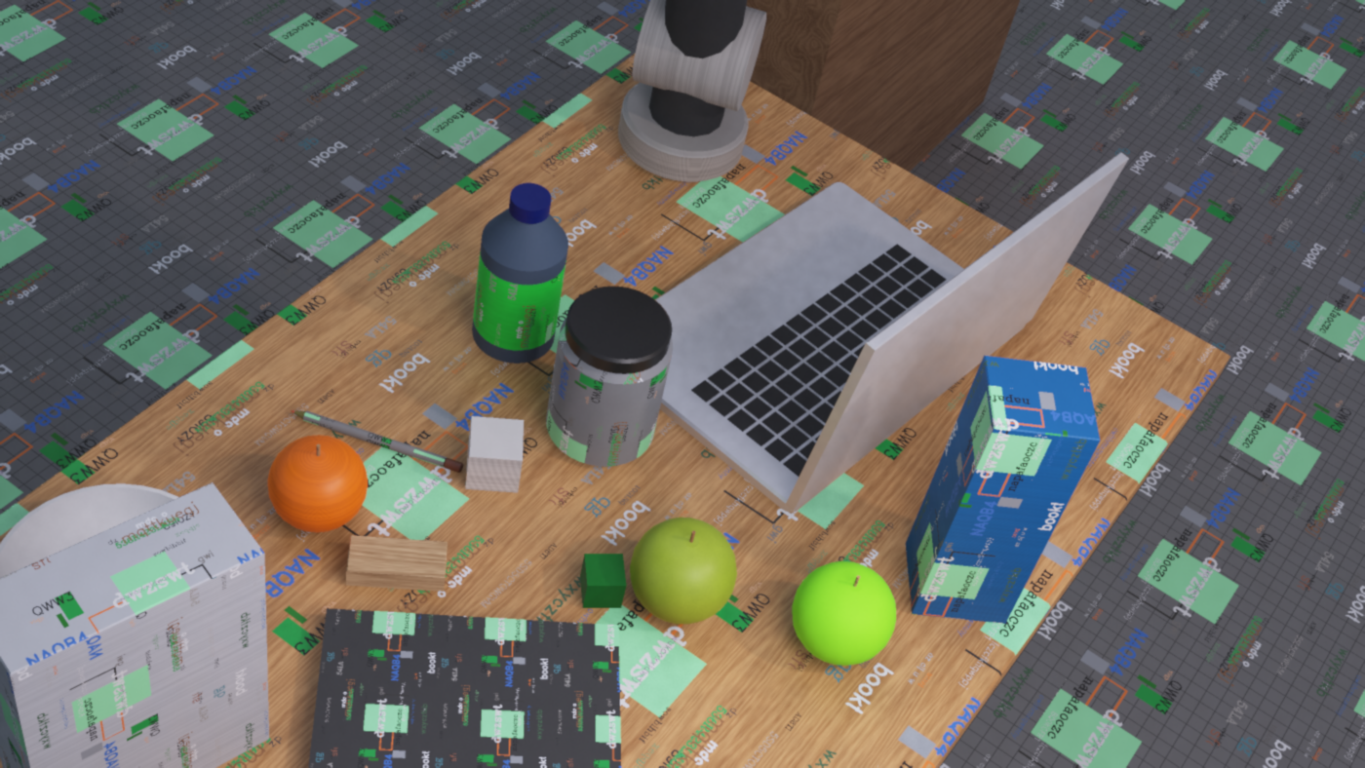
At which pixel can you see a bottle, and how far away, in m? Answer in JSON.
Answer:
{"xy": [520, 278], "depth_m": 1.305}

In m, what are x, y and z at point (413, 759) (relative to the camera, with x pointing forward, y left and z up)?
(1.118, 0.169, -0.237)

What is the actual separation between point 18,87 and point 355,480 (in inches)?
64.11

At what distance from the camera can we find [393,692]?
114.7 cm

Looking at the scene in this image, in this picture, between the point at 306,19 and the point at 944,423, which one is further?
the point at 306,19

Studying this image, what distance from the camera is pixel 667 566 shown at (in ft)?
3.905

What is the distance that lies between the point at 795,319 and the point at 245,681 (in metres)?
0.564

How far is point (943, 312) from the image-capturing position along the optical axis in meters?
1.230

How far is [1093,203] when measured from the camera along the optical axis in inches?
53.30

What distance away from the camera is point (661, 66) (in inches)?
58.04

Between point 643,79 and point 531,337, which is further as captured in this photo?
point 643,79

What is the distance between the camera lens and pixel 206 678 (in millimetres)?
1029

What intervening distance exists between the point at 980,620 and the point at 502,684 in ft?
1.154

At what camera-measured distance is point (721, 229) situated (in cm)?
151.3

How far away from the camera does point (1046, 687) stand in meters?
2.154

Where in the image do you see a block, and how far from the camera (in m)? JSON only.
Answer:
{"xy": [494, 454], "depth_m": 1.261}

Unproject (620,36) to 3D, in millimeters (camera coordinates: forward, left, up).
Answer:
(2880, 100, 564)

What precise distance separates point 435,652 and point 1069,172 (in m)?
1.903

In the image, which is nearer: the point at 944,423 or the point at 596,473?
the point at 596,473
